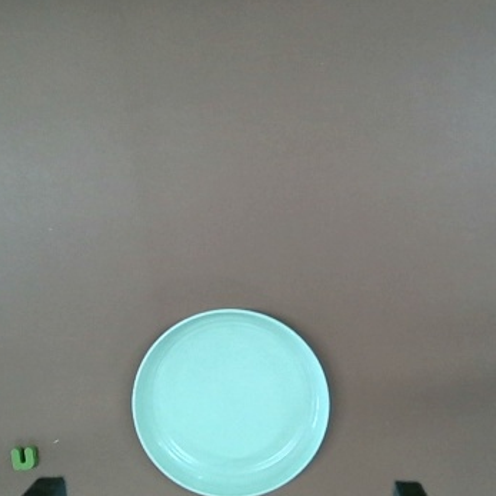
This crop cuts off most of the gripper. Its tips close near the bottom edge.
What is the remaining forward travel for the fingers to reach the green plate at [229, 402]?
The fingertips would draw level with the green plate after a forward move of 40.2 centimeters.
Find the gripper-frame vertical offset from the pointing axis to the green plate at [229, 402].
The up/down offset of the green plate at [229, 402] from the tool axis, in the end effector's frame, is 10.1 centimeters down.
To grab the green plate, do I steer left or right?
The side of the gripper that the green plate is on is the left.
